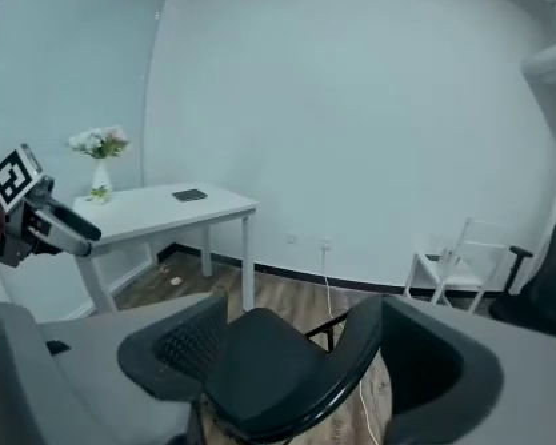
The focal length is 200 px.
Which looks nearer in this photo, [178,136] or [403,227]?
[403,227]

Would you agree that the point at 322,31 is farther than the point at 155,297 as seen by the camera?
No

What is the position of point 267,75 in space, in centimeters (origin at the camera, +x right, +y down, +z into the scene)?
(-9.8, -100.2, 116.9)

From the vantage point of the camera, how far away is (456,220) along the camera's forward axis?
1167mm

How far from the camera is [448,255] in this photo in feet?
3.457

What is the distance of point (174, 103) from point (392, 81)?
65.54 inches

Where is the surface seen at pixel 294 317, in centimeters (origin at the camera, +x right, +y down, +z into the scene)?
(9.7, 64.5, 131.5)

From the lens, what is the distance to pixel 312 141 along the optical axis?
4.128 feet

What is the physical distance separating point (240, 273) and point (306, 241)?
2.055ft

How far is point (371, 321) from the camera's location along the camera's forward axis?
14.66 inches

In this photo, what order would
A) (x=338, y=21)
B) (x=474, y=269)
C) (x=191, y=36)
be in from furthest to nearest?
1. (x=191, y=36)
2. (x=474, y=269)
3. (x=338, y=21)

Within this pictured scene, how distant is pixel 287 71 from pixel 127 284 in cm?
194.3

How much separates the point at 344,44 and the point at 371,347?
5.074 ft

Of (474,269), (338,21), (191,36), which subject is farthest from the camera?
(191,36)

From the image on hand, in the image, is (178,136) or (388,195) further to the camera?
(178,136)

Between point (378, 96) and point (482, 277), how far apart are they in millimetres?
1422

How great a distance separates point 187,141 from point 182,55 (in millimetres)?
733

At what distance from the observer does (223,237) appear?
5.637 feet

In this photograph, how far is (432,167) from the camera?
3.591 ft

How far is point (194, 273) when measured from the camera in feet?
5.382

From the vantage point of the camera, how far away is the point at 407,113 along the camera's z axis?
1022mm

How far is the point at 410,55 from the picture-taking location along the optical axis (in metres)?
0.869

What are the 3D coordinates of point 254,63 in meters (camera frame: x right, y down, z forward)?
(-0.199, -1.104, 1.159)
